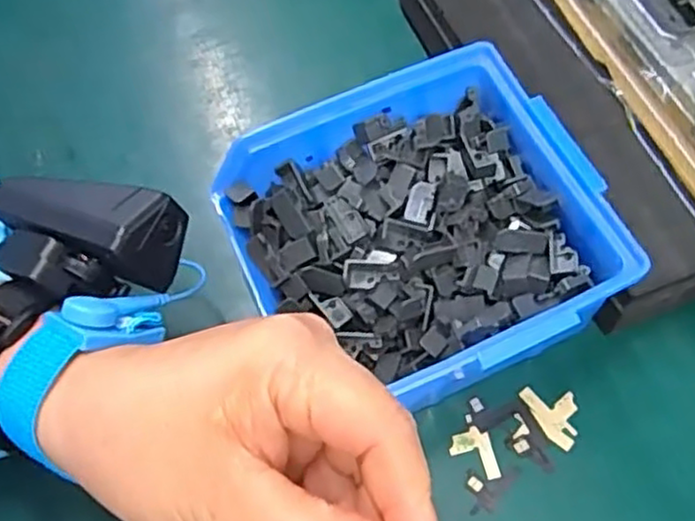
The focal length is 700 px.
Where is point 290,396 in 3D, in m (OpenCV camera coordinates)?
(-0.015, 0.036, 0.182)

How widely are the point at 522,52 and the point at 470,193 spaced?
0.09m

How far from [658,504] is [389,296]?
0.437 ft

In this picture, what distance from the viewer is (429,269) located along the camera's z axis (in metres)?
0.28

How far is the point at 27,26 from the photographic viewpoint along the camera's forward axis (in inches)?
16.31

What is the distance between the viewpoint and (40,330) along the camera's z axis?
22.0 cm

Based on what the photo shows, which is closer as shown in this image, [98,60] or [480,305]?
[480,305]

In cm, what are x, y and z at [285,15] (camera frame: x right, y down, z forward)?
(-3.5, -14.0, 40.3)

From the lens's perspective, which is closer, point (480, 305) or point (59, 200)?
point (59, 200)

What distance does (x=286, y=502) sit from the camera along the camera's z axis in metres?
0.18

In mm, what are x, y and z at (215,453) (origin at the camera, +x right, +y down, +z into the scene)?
(-34, 51, 183)

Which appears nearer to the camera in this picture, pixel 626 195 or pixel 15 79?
pixel 626 195

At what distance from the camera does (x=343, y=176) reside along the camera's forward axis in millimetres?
292

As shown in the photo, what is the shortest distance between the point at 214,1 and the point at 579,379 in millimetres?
287

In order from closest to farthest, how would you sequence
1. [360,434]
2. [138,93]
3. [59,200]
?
[360,434]
[59,200]
[138,93]

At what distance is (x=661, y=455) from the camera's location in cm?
27.6

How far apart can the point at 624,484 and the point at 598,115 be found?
162mm

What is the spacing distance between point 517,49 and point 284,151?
0.13 m

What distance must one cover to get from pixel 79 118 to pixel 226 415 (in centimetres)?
25.8

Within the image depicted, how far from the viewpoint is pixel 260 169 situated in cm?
29.0

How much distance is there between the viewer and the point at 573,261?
274 millimetres

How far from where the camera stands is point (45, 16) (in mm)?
418

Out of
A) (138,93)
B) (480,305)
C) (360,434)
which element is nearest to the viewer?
(360,434)
